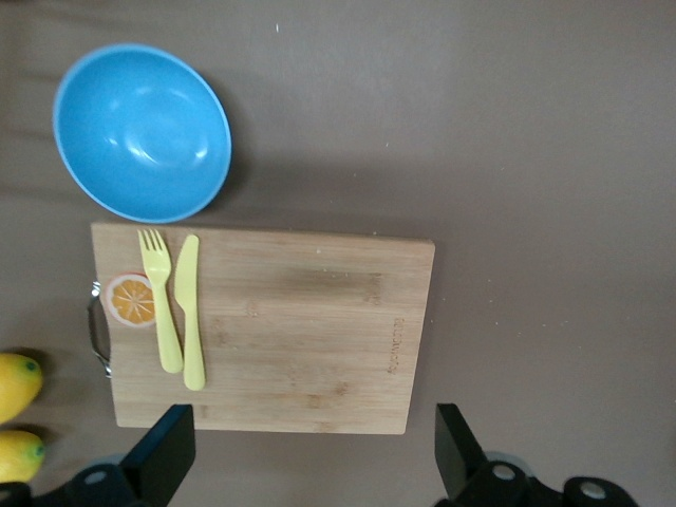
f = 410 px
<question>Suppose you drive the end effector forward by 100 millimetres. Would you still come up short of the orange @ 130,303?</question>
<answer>Yep</answer>
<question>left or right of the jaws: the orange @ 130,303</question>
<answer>Left</answer>
